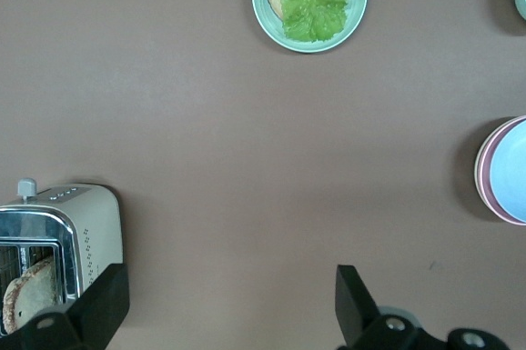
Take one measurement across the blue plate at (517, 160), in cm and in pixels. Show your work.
Actual size ≈ 16.0 cm
Opposite edges: (515, 126), (515, 217)
Size in pixels = 217 - 126 = 91 px
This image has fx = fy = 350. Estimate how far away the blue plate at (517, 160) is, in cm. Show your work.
Distance = focal length · actual size / size in pixels = 350 · 16.0 / 91 = 61.5 cm
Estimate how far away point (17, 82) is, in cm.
64.4
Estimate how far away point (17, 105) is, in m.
0.649
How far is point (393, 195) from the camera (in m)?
0.665
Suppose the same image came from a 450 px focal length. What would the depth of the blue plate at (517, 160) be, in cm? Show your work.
Distance = focal length · actual size / size in pixels = 450 · 16.0 / 91 = 79.1 cm
